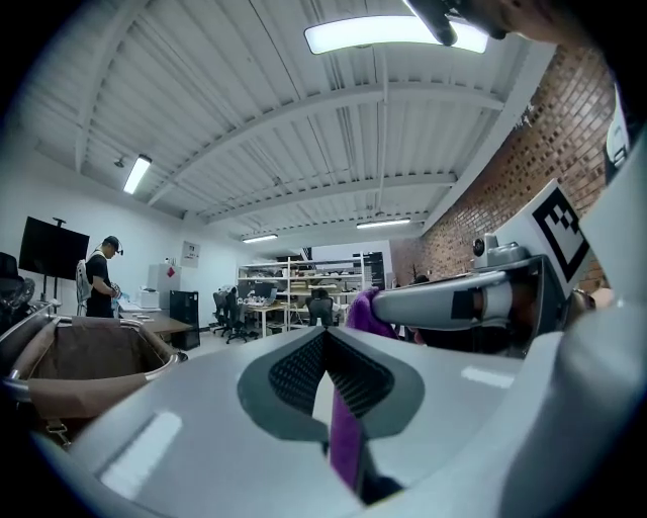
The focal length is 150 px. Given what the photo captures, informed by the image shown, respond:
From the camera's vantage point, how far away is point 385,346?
73 mm

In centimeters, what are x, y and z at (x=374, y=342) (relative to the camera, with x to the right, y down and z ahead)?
(2.8, 5.3, 7.8)

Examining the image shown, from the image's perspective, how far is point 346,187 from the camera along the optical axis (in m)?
2.705

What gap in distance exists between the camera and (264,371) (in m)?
0.055

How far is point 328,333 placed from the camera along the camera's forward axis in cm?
9.5

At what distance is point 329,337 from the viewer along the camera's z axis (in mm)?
94

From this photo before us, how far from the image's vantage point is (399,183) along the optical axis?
2.485m

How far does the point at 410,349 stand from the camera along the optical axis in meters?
0.066

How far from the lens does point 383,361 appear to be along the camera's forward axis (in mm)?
61

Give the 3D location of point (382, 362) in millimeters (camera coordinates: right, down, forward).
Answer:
(27, 53, 60)

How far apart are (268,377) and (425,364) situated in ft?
0.232

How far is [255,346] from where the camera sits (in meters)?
0.076

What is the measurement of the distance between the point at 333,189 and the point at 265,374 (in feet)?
9.705

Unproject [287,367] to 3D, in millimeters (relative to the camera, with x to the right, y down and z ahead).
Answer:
(-19, 60, 66)
